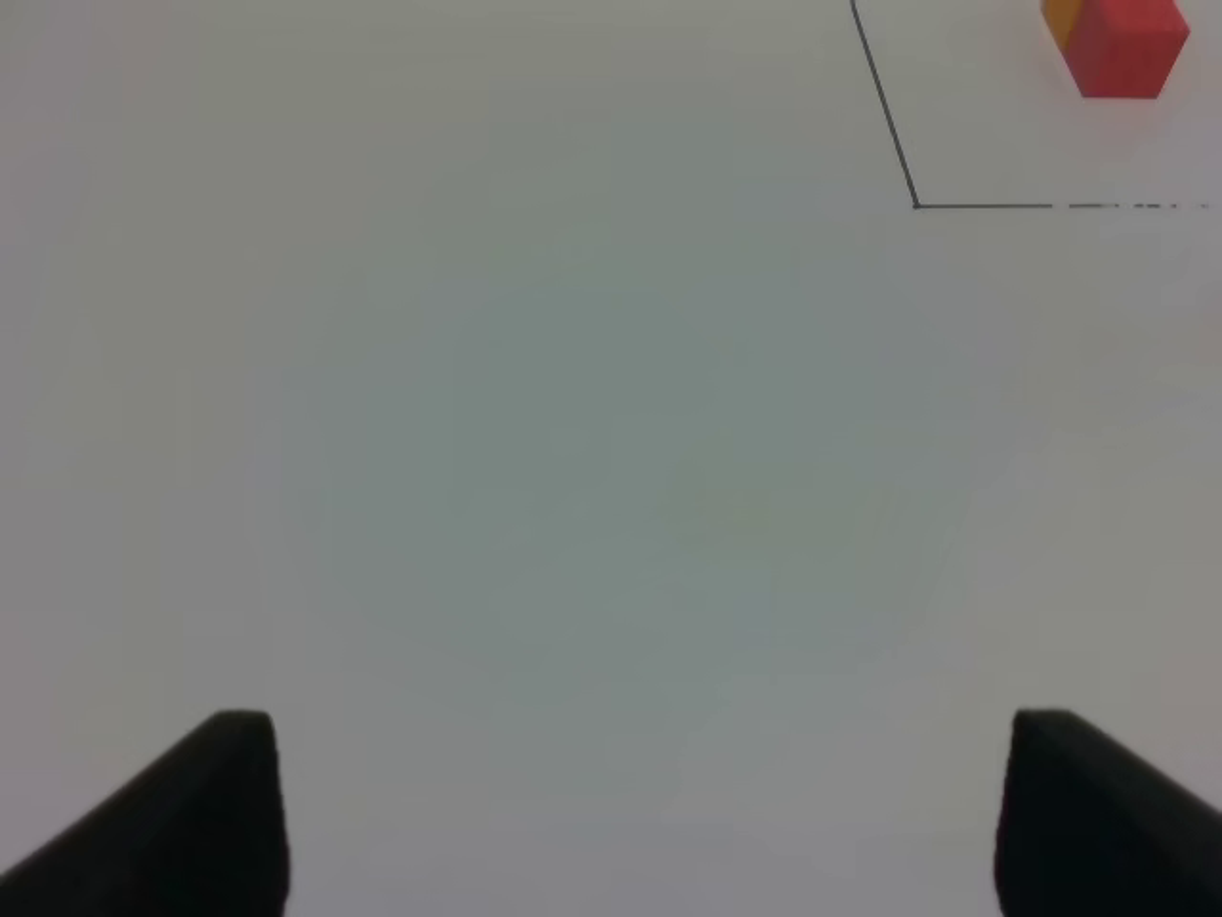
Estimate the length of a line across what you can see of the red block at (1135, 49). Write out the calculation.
True size ≈ 5.3 cm
Edge pixels: (1066, 49), (1179, 49)
Size in the image = 1179 − 1066 = 113 px
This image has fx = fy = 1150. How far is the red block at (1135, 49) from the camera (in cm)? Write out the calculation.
Distance = focal length × true size / size in the image = 1150 × 5.3 / 113 = 53.9 cm
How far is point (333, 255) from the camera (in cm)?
48.6
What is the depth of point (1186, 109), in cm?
58.1
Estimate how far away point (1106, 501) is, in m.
0.431
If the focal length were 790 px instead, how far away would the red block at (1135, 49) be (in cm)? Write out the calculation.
Distance = focal length × true size / size in the image = 790 × 5.3 / 113 = 37.1 cm
